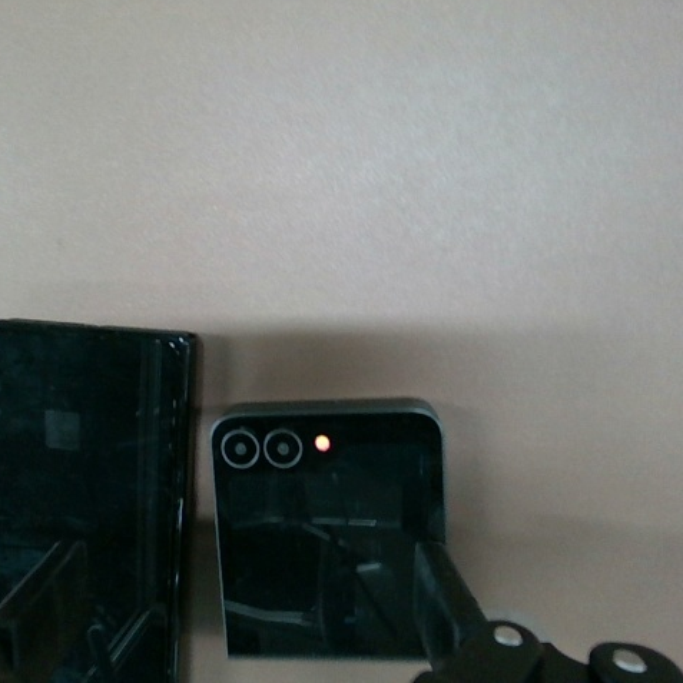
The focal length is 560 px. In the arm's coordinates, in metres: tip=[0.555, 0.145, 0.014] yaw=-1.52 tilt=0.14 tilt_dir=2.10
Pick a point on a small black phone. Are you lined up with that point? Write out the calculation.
Small black phone: at (325, 533)
Where the gripper would land: (255, 545)
Error right in the picture ≈ 0.021 m
Error up in the picture ≈ 0.004 m
Picture right, in the arm's axes = (cos(yaw), sin(yaw)) = (cos(-1.52), sin(-1.52)) = (0.051, -0.999)
Picture up, in the arm's axes = (-sin(yaw), cos(yaw)) = (0.999, 0.051)
Move = error right · picture right + error up · picture up = 0.021 · (0.051, -0.999) + 0.004 · (0.999, 0.051) = (0.005, -0.021) m
Goal = tip + move = (0.555, 0.145) + (0.005, -0.021) = (0.560, 0.124) m
Distance to move = √(0.005² + (-0.021)²) = 0.022 m
Lined up (within 0.02 m)? 0.022 ≥ 0.02, so no
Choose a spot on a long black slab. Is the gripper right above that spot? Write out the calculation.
Long black slab: at (82, 481)
Where the gripper would land: (255, 545)
Error right in the picture ≈ -0.058 m
Error up in the picture ≈ 0.015 m
Picture right, in the arm's axes = (cos(yaw), sin(yaw)) = (cos(-1.52), sin(-1.52)) = (0.051, -0.999)
Picture up, in the arm's axes = (-sin(yaw), cos(yaw)) = (0.999, 0.051)
Move = error right · picture right + error up · picture up = -0.058 · (0.051, -0.999) + 0.015 · (0.999, 0.051) = (0.012, 0.059) m
Goal = tip + move = (0.555, 0.145) + (0.012, 0.059) = (0.567, 0.204) m
Distance to move = √(0.012² + 0.059²) = 0.060 m
Lined up (within 0.02 m)? 0.060 ≥ 0.02, so no
